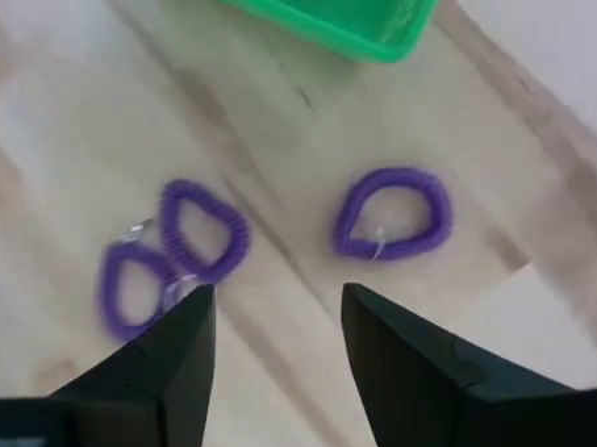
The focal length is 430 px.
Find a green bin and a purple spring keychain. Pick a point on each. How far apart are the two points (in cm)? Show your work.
Green bin: pixel (370, 28), depth ≈ 19.2 cm
Purple spring keychain: pixel (384, 178), depth ≈ 19.7 cm
Difference in the image plane ≈ 6.7 cm
Depth difference = 19.7 - 19.2 = 0.5 cm
Distance = √(difference in the image plane² + depth difference²) = √(6.7² + 0.5²) = 6.7 cm
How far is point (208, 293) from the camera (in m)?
0.102
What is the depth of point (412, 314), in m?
0.086
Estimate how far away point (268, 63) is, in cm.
20.6
